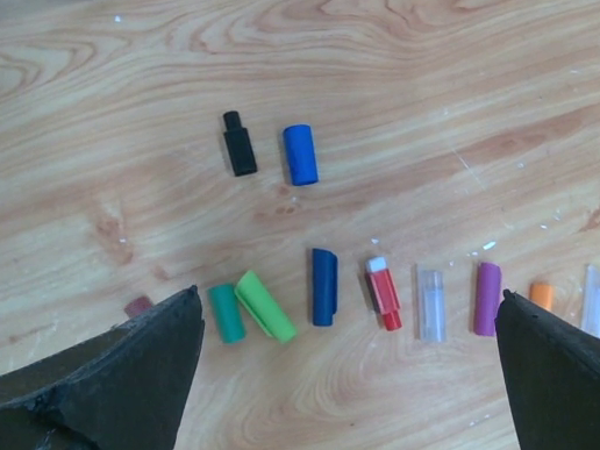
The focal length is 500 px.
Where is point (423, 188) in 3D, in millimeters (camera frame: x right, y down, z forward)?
(73, -21, 290)

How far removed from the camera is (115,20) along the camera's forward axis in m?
0.285

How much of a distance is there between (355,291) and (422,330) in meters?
0.045

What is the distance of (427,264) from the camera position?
285 mm

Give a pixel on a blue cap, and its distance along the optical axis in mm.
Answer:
(301, 152), 271 mm

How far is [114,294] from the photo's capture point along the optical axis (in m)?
0.269

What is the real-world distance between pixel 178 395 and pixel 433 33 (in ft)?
0.853

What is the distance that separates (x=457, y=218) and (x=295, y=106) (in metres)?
0.114

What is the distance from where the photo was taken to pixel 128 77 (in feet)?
0.926

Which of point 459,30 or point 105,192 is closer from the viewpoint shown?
point 105,192

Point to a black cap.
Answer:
[238,144]

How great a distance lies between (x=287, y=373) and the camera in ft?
0.891

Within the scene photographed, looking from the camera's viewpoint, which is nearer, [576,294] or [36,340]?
[36,340]

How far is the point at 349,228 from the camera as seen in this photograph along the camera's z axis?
283mm

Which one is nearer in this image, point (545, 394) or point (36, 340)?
point (545, 394)

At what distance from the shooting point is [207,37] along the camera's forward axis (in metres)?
0.288

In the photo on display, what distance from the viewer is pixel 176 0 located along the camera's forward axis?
0.289 meters

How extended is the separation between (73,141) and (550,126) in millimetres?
275

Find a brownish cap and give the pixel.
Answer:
[138, 304]

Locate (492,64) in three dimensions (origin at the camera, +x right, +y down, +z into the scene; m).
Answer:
(0.119, -0.099, 0.303)
